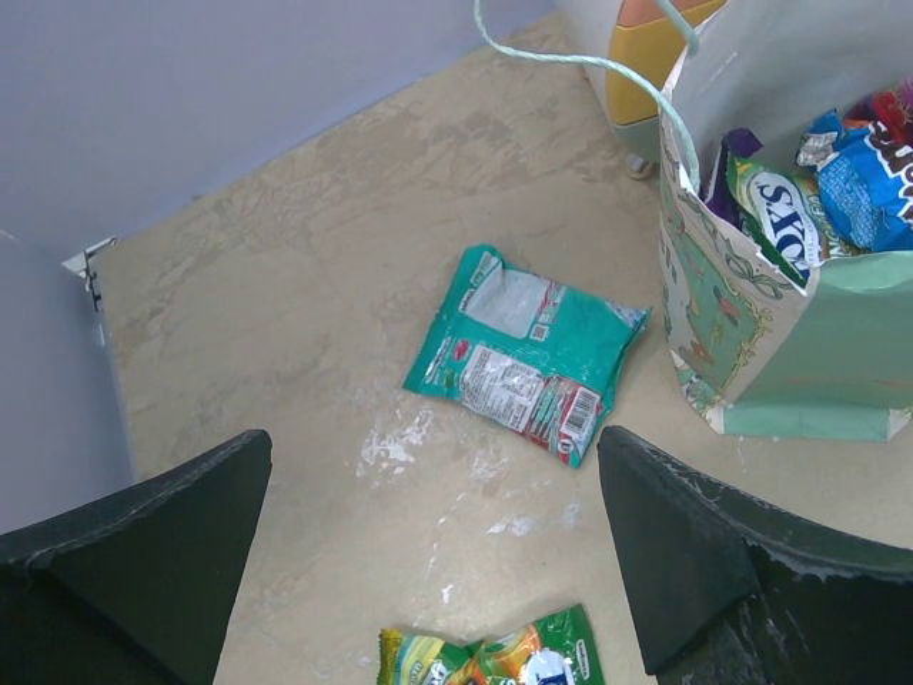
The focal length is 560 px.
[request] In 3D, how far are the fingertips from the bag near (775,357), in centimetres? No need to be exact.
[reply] 20 cm
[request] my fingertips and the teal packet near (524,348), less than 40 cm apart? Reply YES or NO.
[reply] YES
